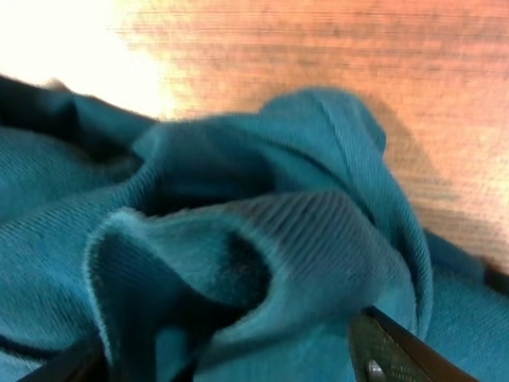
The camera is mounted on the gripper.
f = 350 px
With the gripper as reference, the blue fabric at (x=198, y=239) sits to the left.
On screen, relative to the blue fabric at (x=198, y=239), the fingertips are lower.
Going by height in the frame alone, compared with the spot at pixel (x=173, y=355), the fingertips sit higher.
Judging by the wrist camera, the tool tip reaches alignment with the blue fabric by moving up.
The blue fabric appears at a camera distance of 3.1 in.
